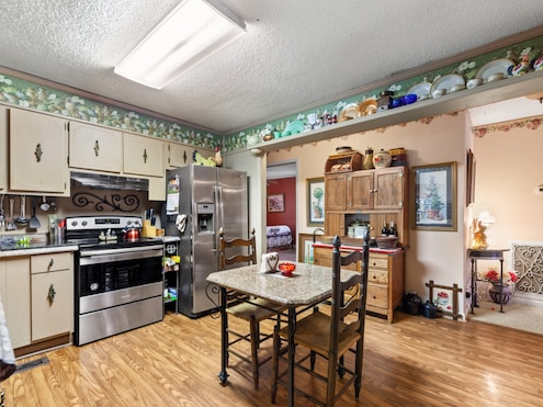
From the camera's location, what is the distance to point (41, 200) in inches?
108

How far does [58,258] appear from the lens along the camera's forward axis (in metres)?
2.42

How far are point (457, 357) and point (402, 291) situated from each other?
1156 millimetres

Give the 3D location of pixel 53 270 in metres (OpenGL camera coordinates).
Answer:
(-1.95, -0.60, -2.39)

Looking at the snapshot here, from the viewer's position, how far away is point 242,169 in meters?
3.88

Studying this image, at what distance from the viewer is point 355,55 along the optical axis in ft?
7.30

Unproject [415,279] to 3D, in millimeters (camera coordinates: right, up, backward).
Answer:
(1824, -965, -3442)

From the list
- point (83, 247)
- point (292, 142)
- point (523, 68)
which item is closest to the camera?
point (523, 68)

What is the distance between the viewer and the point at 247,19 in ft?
5.90

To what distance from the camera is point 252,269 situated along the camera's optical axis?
2.16m

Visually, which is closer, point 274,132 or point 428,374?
point 428,374

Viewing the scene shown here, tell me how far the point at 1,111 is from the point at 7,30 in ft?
2.65

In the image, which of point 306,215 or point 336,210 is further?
point 306,215

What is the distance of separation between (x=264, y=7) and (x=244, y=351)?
2627mm

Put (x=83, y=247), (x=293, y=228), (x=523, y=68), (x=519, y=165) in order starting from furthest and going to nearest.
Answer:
(x=293, y=228)
(x=519, y=165)
(x=83, y=247)
(x=523, y=68)

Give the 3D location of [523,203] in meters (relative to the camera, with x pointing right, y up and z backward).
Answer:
(3.45, 0.00, -3.73)

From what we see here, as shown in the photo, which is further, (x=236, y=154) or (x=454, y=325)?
(x=236, y=154)

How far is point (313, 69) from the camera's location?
244 cm

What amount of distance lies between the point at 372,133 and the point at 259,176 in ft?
5.57

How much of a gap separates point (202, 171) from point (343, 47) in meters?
1.99

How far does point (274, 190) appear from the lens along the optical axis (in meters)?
9.39

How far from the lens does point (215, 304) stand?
3.20 m

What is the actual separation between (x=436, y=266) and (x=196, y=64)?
3401mm
